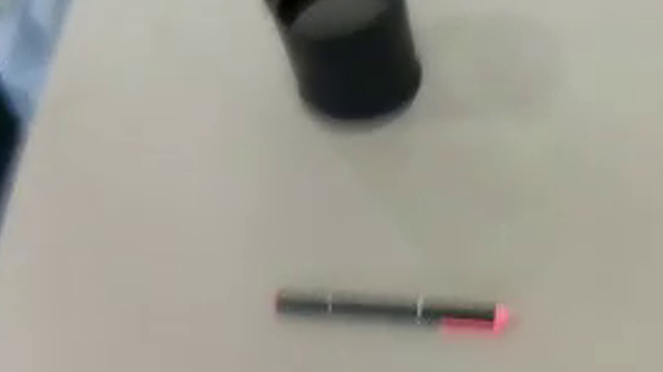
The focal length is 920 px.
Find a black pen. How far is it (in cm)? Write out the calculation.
Position in the image: (411, 312)
Endpoints: (276, 299), (508, 320)
Apparent span = sqrt((508 - 276)**2 + (320 - 299)**2) = 233 px
Physical span ~ 13.4 cm
Depth = focal length * physical span / apparent span = 920 * 13.4 / 233 = 52.9 cm
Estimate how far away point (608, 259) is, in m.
0.524
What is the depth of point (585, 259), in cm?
52.6
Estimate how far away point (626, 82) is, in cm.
57.0
